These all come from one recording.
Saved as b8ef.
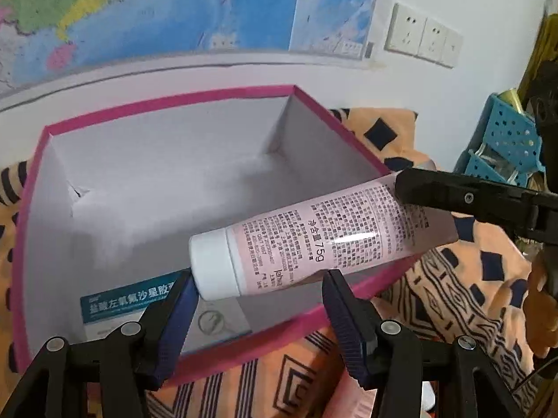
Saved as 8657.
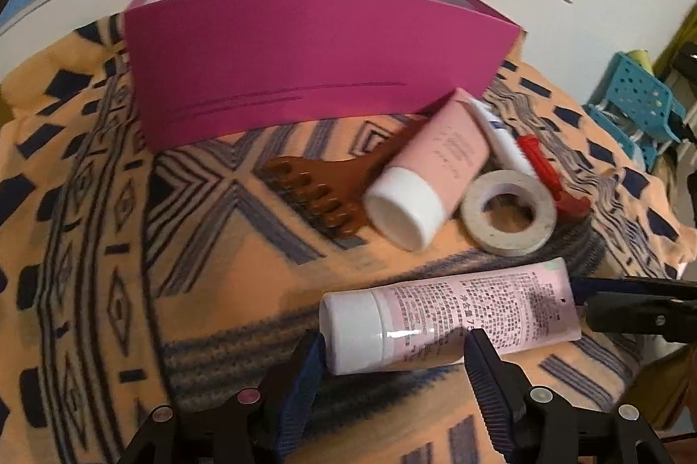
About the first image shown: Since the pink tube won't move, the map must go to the right in the image to meet it.
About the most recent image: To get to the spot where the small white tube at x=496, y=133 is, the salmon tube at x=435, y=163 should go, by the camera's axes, 5.2 cm to the right, 3.9 cm up and 4.1 cm forward.
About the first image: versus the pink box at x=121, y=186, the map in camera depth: closer
